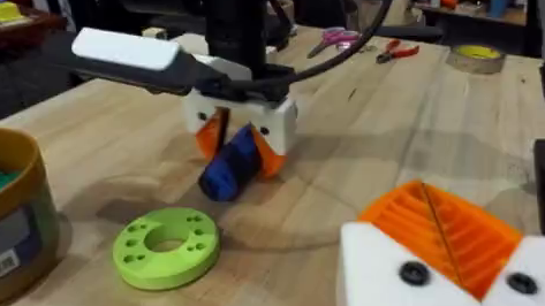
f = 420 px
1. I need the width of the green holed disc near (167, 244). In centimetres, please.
8.8 cm
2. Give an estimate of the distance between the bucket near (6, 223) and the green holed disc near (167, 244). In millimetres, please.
124 mm
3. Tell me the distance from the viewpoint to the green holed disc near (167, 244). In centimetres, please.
38.7 cm
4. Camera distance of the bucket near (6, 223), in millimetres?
302 mm
